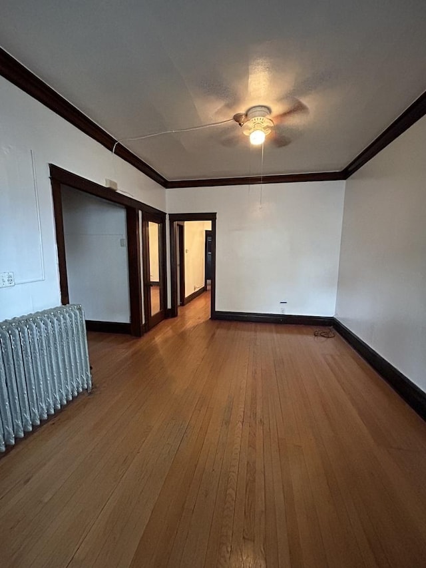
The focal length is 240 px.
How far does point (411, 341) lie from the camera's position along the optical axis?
2207 millimetres

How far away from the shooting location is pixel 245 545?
1107 millimetres

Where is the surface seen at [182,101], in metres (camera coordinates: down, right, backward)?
(-1.57, -0.26, -2.09)

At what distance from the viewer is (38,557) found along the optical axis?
107 cm

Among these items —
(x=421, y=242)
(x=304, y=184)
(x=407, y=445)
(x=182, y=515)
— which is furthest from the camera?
(x=304, y=184)

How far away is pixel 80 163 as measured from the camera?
2.42 m

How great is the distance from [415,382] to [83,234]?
445 cm

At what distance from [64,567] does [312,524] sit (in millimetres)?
1134

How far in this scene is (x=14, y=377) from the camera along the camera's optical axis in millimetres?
1620

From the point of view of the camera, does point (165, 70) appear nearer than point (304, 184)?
Yes

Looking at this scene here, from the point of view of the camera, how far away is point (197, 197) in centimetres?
453

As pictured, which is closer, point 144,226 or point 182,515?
point 182,515

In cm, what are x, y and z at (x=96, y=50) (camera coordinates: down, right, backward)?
(-152, -76, -158)

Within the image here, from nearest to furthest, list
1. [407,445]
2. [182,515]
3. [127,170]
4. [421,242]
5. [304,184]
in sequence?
[182,515] → [407,445] → [421,242] → [127,170] → [304,184]

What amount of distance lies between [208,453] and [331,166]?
409 centimetres

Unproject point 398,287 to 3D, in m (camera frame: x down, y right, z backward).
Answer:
(0.04, 1.84, -2.40)

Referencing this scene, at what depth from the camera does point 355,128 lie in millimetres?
2588

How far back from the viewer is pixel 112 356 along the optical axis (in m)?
3.10

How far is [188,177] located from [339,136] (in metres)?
2.45

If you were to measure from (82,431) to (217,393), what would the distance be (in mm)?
1130

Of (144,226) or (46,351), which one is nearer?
(46,351)

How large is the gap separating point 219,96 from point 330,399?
2.81m

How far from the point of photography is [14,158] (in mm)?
1785
